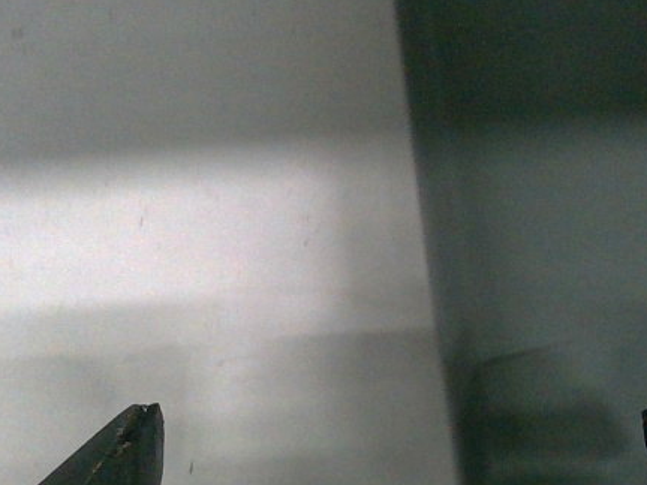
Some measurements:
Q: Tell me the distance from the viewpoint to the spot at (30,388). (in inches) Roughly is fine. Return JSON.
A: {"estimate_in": 5}
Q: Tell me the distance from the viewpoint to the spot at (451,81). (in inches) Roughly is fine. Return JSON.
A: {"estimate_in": 5}
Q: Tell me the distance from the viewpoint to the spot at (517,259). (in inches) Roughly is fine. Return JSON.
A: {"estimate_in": 5}
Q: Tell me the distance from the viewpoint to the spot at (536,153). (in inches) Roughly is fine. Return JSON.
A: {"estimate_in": 5}
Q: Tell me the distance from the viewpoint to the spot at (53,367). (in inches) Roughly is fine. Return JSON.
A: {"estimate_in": 5}
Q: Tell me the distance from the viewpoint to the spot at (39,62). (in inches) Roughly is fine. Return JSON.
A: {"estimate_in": 6}
